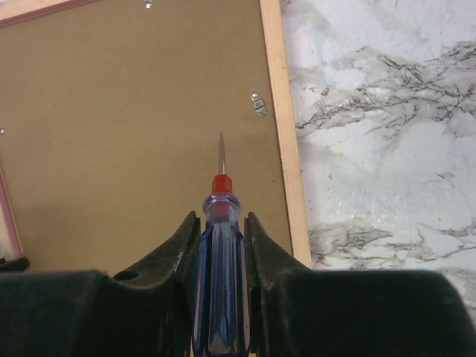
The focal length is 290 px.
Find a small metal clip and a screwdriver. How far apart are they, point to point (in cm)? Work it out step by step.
Small metal clip: at (258, 103), depth ≈ 25.7 cm
Screwdriver: at (220, 304), depth ≈ 9.6 cm
Offset across the image ≈ 11.1 cm
Depth offset = 25.7 - 9.6 = 16.1 cm
Distance = √(offset across the image² + depth offset²) = √(11.1² + 16.1²) = 19.6 cm
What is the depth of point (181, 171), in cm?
28.0
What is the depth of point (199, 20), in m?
0.255
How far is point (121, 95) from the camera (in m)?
0.279
